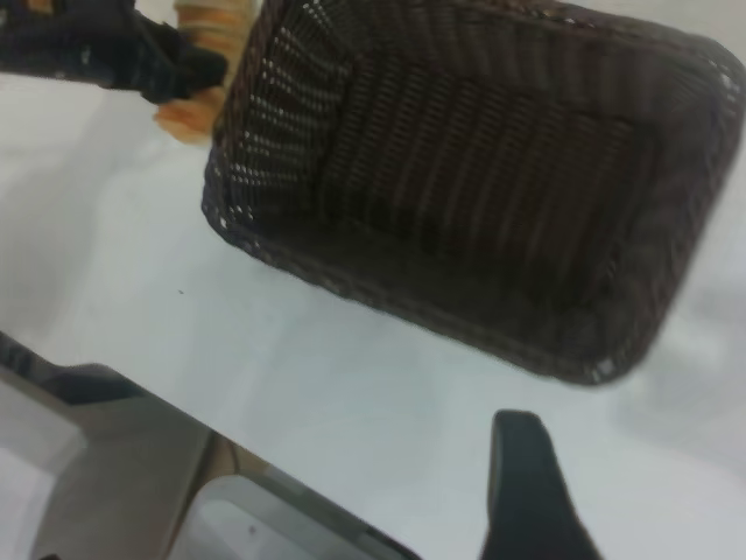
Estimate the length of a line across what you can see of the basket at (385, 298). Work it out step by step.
Physical span ~ 29.3 cm
Edges: (242, 61), (701, 236)
Span in pixels = sqrt((701 - 242)**2 + (236 - 61)**2) = 491 px
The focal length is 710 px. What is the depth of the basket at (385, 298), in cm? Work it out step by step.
Distance from the camera = focal length * physical span / span in pixels = 710 * 29.3 / 491 = 42.4 cm
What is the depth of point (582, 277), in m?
0.469
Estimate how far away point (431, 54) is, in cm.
49.5
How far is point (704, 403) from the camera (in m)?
0.447
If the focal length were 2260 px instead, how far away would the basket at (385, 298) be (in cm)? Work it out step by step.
Distance from the camera = focal length * physical span / span in pixels = 2260 * 29.3 / 491 = 134.9 cm
